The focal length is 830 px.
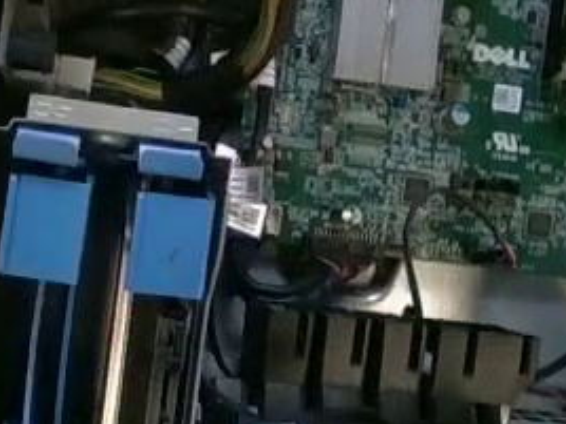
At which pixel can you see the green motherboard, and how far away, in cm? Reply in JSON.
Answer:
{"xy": [480, 125], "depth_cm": 38.7}

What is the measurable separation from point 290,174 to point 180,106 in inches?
3.53

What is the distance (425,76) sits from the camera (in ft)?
1.215

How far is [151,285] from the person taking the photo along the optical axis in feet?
0.707

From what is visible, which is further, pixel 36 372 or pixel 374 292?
pixel 374 292

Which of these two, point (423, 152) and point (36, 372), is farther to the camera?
point (423, 152)

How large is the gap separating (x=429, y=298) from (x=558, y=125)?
0.096m

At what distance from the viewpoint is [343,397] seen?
0.293 metres

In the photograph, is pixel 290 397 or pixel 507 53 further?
pixel 507 53

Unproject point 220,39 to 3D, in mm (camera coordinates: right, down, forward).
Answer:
(-27, -73, 355)

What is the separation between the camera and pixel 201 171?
213 mm

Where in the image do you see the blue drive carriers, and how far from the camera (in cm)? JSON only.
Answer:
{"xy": [110, 230], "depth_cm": 23.8}

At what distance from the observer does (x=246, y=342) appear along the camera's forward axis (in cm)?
30.8

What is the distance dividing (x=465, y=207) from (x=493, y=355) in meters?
0.095

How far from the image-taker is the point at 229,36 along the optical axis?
0.351m

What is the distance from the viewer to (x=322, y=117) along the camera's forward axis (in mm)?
369

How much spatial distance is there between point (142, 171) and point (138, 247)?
20 mm

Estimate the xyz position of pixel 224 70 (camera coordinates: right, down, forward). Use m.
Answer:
(-0.020, -0.049, 0.289)

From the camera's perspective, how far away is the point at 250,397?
0.294 m
